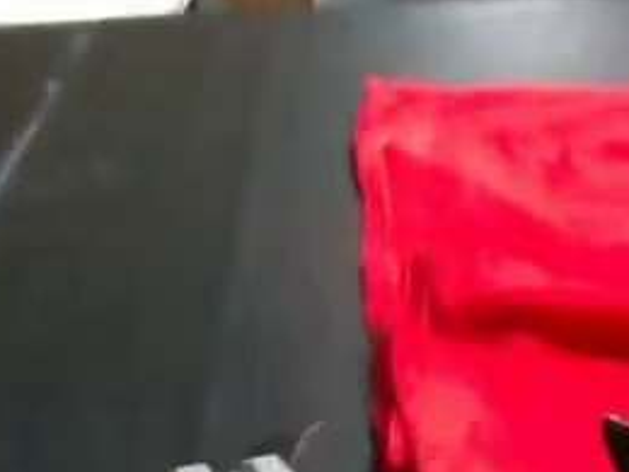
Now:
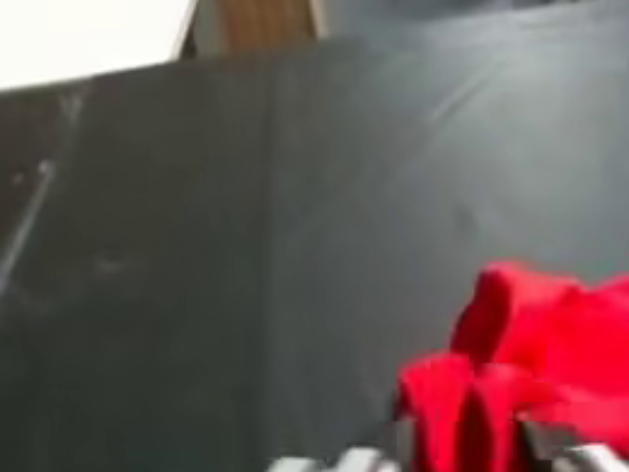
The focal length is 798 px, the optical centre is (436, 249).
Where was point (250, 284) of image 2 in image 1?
[228, 189]
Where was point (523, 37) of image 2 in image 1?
[499, 17]
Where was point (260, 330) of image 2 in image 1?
[232, 224]
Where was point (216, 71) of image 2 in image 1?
[221, 21]
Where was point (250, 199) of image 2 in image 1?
[235, 125]
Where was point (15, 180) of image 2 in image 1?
[24, 95]
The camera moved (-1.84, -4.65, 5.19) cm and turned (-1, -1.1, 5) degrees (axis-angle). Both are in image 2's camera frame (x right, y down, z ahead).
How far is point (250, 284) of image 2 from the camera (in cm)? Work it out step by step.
Same point in image 1: (228, 189)
Lens distortion: small
Without the rotation = (228, 189) rotated by (1, 1.1, -5) degrees = (239, 193)
Shift in y = 193 - 284 = -91 px
Pixels from centre = 193 - 249 = -56 px
Depth = (focal length · move down - pixels from centre · move ahead) / shift = (798 · (-4.65) - (-56) · 5.19) / (-91) = (-3710.7 - (-290.64)) / (-91) = -3420.06 / (-91) = 37.6 cm
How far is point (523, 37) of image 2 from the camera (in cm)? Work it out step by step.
Same point in image 1: (499, 17)
Lens distortion: small
Without the rotation = (499, 17) rotated by (1, 1.1, -5) degrees = (494, -4)
Shift in y = -4 - 37 = -41 px
Pixels from centre = -4 - 249 = -253 px
Depth = (focal length · move down - pixels from centre · move ahead) / shift = (798 · (-4.65) - (-253) · 5.19) / (-41) = (-3710.7 - (-1313.07)) / (-41) = -2397.63 / (-41) = 58.5 cm
